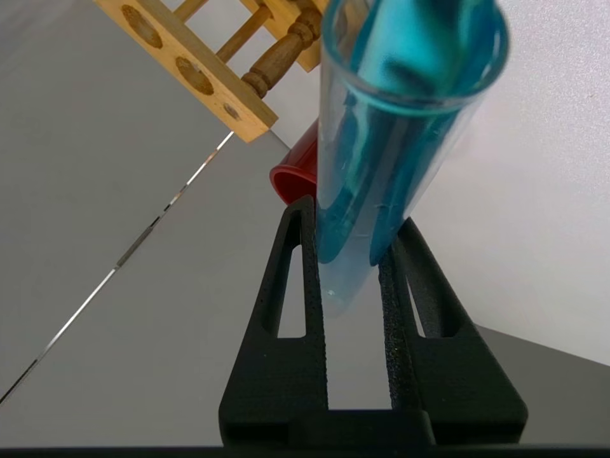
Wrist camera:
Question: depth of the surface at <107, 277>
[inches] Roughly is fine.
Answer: 15 inches

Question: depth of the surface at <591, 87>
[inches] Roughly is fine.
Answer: 7 inches

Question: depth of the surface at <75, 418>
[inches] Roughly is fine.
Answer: 14 inches

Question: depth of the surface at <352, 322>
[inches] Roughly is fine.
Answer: 19 inches

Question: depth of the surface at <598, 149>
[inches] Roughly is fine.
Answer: 8 inches

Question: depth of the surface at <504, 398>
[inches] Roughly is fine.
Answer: 3 inches

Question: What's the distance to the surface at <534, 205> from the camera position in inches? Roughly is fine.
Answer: 10 inches

